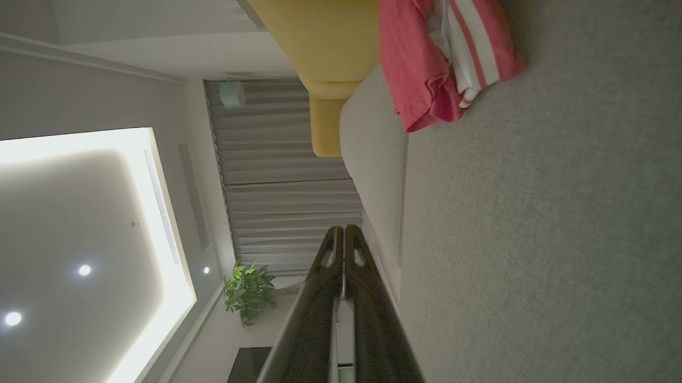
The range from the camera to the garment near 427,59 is 166 millimetres.
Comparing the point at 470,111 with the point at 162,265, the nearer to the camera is the point at 470,111.
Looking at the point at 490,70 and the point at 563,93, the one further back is the point at 490,70.
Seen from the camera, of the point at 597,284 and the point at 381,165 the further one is the point at 381,165.
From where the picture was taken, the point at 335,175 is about 3780 millimetres away.
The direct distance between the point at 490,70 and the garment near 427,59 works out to 39 millimetres.
